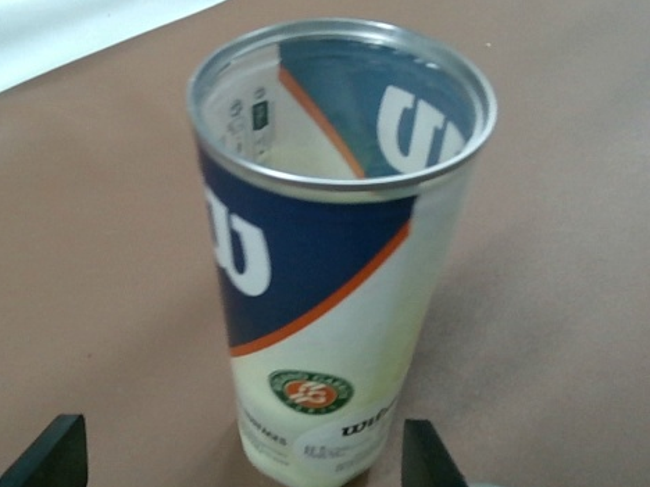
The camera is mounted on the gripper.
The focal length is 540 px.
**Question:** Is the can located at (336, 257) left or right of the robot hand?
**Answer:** Right

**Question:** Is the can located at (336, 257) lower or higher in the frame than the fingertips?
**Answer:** Higher

